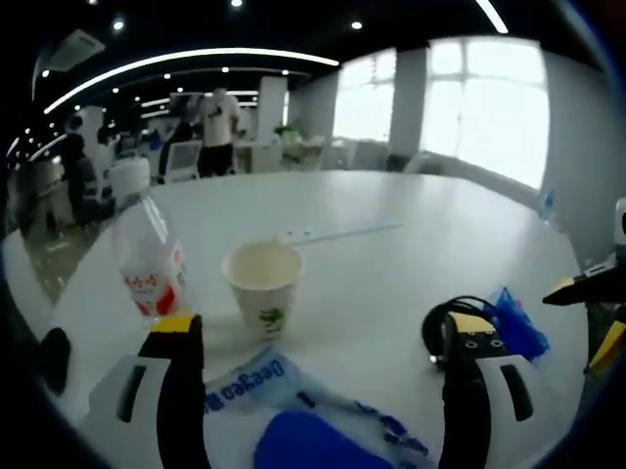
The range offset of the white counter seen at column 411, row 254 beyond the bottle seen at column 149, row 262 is 25 centimeters.
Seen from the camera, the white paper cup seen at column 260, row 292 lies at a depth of 14 centimeters.
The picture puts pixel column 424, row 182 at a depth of 106 centimeters.
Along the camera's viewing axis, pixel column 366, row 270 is 30 centimeters out.
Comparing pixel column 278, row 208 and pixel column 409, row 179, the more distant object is pixel column 409, row 179.
